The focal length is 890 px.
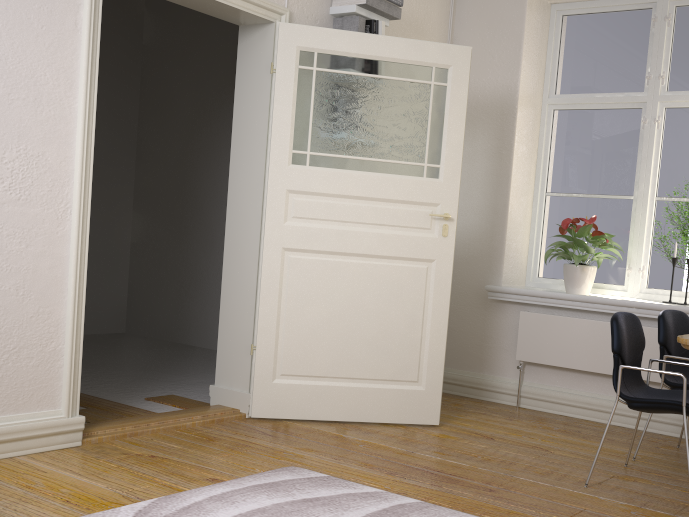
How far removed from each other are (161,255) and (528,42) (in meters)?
3.89

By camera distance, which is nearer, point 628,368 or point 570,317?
point 628,368

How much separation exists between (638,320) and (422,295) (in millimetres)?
1265

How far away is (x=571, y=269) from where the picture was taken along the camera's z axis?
5.66 metres

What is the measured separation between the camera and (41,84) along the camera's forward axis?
3857mm

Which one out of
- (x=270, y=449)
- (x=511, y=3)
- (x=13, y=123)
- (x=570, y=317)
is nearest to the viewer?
(x=13, y=123)

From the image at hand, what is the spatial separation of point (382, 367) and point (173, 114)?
13.4 ft

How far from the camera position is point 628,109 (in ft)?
19.6

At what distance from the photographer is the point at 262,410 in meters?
4.92

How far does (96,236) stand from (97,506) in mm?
5211

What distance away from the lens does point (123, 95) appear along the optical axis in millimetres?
8300

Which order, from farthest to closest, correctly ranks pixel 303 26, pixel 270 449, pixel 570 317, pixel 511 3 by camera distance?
pixel 511 3, pixel 570 317, pixel 303 26, pixel 270 449

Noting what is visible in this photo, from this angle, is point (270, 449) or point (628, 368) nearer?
point (628, 368)

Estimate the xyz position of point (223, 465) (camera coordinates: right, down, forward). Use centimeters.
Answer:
(-54, 92, 393)

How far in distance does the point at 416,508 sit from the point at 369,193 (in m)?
2.04

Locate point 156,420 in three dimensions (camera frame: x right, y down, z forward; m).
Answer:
(-0.96, 0.83, 4.56)

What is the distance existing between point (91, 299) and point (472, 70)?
4083 millimetres

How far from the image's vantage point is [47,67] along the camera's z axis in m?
3.87

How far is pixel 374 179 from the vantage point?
16.3 feet

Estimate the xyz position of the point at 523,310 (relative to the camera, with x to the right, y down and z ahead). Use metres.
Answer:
(1.21, 0.35, 5.94)

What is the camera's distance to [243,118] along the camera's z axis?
5.05m

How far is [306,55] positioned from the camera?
491cm
